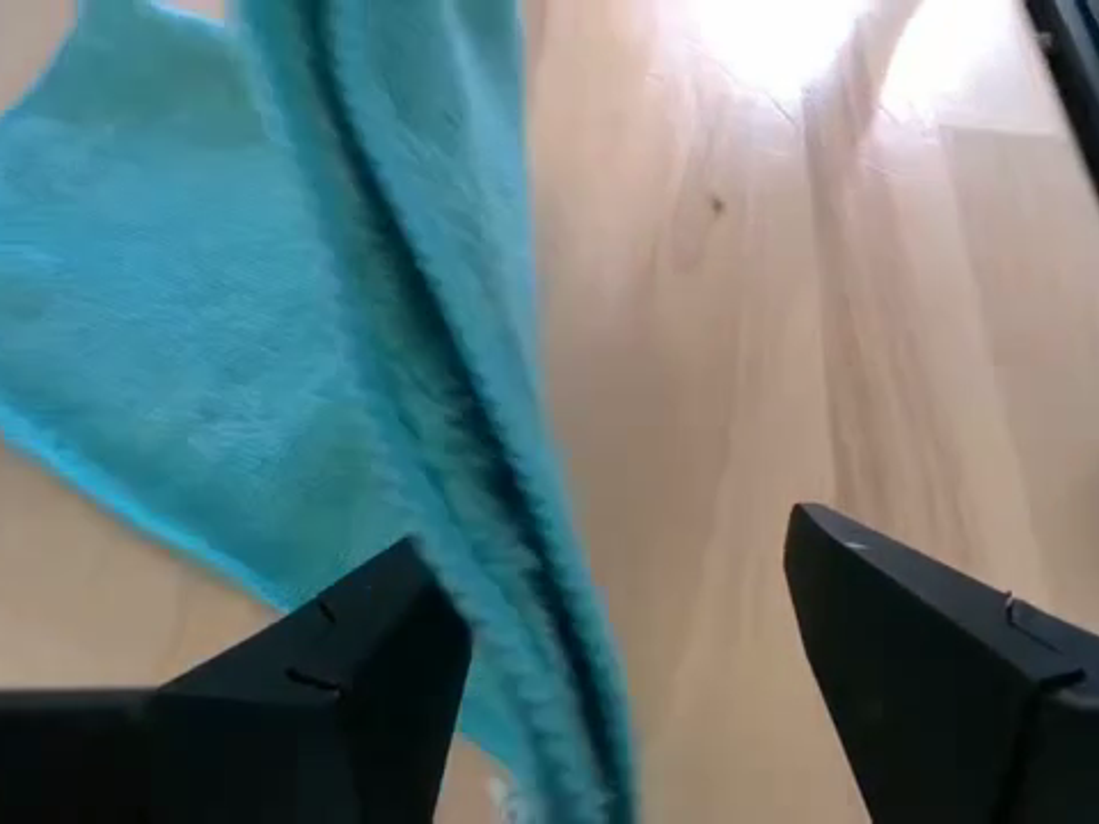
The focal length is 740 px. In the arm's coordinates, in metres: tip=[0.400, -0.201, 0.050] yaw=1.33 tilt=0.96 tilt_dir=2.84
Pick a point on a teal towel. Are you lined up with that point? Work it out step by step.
Teal towel: at (200, 275)
Where the gripper would land, going straight down: (587, 658)
Error right in the picture ≈ -0.104 m
Error up in the picture ≈ 0.098 m
Picture right, in the arm's axes = (cos(yaw), sin(yaw)) = (cos(1.33), sin(1.33)) = (0.238, 0.971)
Picture up, in the arm's axes = (-sin(yaw), cos(yaw)) = (-0.971, 0.238)
Move = error right · picture right + error up · picture up = -0.104 · (0.238, 0.971) + 0.098 · (-0.971, 0.238) = (-0.120, -0.078) m
Goal = tip + move = (0.400, -0.201) + (-0.120, -0.078) = (0.280, -0.279) m
Distance to move = √((-0.120)² + (-0.078)²) = 0.143 m
Lined up (within 0.02 m)? 0.143 ≥ 0.02, so no
